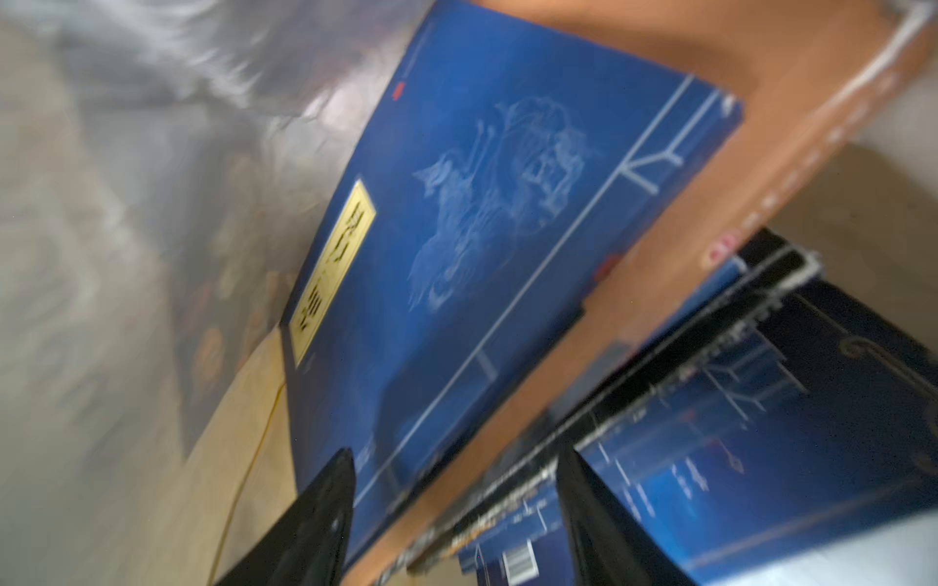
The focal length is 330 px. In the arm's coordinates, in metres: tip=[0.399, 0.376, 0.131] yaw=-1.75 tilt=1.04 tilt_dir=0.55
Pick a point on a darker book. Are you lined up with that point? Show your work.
Darker book: pixel (762, 430)
Where the gripper would land if it went straight down: (460, 472)
Offset right in the picture ≈ 0.057 m
Offset up in the picture ≈ 0.009 m
Picture right, in the arm's axes = (cos(yaw), sin(yaw)) = (cos(-1.75), sin(-1.75)) = (-0.178, -0.984)
Picture up, in the arm's axes = (-sin(yaw), cos(yaw)) = (0.984, -0.178)
Move = offset right × picture right + offset up × picture up = 0.057 × (-0.178, -0.984) + 0.009 × (0.984, -0.178) = (-0.001, -0.058) m
New position = tip + move = (0.399, 0.376) + (-0.001, -0.058) = (0.398, 0.318) m
Length of the move = √((-0.001)² + (-0.058)²) = 0.058 m
Lined up (within 0.02 m)? 0.058 ≥ 0.02, so no
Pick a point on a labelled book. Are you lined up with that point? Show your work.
Labelled book: pixel (482, 227)
Where the gripper would land if it went straight down: (460, 472)
Offset right in the picture ≈ 0.018 m
Offset up in the picture ≈ 0.064 m
Picture right, in the arm's axes = (cos(yaw), sin(yaw)) = (cos(-1.75), sin(-1.75)) = (-0.178, -0.984)
Picture up, in the arm's axes = (-sin(yaw), cos(yaw)) = (0.984, -0.178)
Move = offset right × picture right + offset up × picture up = 0.018 × (-0.178, -0.984) + 0.064 × (0.984, -0.178) = (0.060, -0.029) m
New position = tip + move = (0.399, 0.376) + (0.060, -0.029) = (0.459, 0.347) m
Length of the move = √(0.060² + (-0.029)²) = 0.067 m
Lined up (within 0.02 m)? 0.067 ≥ 0.02, so no
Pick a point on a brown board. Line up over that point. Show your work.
Brown board: pixel (686, 243)
Where the gripper would land if it went straight down: (460, 472)
Offset right in the picture ≈ 0.062 m
Offset up in the picture ≈ 0.049 m
Picture right, in the arm's axes = (cos(yaw), sin(yaw)) = (cos(-1.75), sin(-1.75)) = (-0.178, -0.984)
Picture up, in the arm's axes = (-sin(yaw), cos(yaw)) = (0.984, -0.178)
Move = offset right × picture right + offset up × picture up = 0.062 × (-0.178, -0.984) + 0.049 × (0.984, -0.178) = (0.037, -0.070) m
New position = tip + move = (0.399, 0.376) + (0.037, -0.070) = (0.436, 0.306) m
Length of the move = √(0.037² + (-0.070)²) = 0.079 m
Lined up already (within 0.02 m)? 0.079 ≥ 0.02, so no
